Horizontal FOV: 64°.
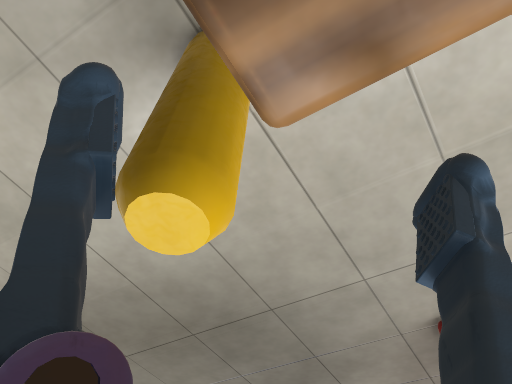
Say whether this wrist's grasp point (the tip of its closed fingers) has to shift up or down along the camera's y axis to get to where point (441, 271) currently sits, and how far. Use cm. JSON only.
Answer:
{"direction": "down", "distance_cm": 3.6}

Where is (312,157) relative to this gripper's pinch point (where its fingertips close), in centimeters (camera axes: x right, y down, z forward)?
(15.7, -8.6, 106.7)

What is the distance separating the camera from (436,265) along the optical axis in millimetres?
110

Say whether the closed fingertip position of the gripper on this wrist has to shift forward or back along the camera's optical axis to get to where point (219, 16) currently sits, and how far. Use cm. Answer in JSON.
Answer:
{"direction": "forward", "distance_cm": 2.0}

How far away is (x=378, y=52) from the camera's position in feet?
0.53

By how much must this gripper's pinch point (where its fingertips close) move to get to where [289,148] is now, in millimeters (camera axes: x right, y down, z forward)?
(89, -111, 1052)

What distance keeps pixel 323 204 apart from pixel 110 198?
1235mm

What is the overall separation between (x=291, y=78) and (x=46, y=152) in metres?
0.11

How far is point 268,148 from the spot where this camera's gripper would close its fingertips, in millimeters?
1062

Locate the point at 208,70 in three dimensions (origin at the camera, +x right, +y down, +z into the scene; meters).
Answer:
(-0.091, -0.232, 0.783)

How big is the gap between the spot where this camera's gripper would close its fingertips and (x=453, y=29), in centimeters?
8.3

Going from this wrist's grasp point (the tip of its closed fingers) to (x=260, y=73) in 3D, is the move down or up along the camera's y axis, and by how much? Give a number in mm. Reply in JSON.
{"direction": "up", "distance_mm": 34}

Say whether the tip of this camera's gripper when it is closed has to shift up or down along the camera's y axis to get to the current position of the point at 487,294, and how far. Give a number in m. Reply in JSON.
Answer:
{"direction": "down", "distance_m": 0.038}

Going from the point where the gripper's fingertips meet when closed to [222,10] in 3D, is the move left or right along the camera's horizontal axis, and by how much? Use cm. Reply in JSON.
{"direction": "left", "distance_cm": 2.1}

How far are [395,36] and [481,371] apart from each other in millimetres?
123

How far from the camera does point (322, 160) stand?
3.959ft

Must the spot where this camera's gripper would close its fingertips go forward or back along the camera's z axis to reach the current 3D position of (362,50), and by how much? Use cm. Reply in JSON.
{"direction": "forward", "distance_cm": 2.5}

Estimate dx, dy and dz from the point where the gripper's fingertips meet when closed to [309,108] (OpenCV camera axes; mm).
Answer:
(15, -21, 43)

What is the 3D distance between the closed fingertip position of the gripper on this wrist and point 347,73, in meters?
0.05

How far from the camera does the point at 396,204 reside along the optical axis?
129.5cm
